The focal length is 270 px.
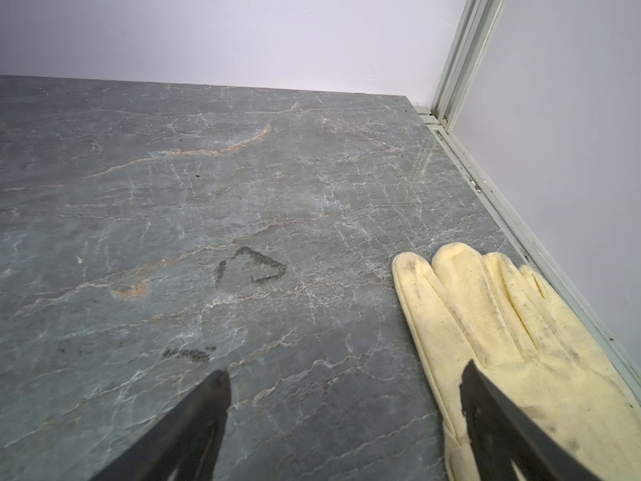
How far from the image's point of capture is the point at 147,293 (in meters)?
0.192

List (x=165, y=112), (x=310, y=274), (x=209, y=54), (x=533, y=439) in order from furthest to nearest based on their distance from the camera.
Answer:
(x=209, y=54)
(x=165, y=112)
(x=310, y=274)
(x=533, y=439)

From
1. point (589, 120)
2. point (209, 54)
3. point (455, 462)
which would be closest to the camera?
point (455, 462)

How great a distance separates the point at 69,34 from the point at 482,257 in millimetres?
505

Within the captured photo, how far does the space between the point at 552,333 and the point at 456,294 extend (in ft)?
0.217

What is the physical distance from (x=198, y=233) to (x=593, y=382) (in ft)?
0.949

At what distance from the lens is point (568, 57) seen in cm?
25.0

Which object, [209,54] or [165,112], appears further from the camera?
[209,54]

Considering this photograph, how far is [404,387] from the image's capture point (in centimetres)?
16.1

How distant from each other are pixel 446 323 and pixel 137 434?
180 millimetres

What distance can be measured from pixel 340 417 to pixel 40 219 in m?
0.258

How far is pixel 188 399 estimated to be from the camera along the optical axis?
0.082m

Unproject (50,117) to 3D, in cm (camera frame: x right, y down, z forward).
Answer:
(-28.3, -12.3, 31.0)

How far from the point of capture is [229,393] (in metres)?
0.104

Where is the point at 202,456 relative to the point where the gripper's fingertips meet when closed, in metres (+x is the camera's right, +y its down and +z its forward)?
(-0.043, 0.013, -0.009)

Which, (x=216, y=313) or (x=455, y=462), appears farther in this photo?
(x=216, y=313)

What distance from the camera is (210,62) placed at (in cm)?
37.3

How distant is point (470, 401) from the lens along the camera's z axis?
3.29 inches

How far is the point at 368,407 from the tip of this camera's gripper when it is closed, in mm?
75

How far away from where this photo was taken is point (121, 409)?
0.152m

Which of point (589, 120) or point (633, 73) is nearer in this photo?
point (633, 73)

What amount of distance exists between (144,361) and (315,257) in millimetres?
120

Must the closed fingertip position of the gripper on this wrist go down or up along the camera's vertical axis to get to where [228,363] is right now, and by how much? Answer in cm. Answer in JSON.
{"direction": "down", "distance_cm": 2.0}

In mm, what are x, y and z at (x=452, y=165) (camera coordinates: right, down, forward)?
(160, -84, 309)

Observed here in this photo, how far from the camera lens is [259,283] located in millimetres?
200

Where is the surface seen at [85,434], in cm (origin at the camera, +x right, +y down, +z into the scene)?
(-11.3, 8.8, 14.6)

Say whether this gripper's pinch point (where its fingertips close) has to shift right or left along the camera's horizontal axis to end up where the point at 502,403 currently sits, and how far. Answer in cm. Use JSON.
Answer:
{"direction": "right", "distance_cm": 4.1}
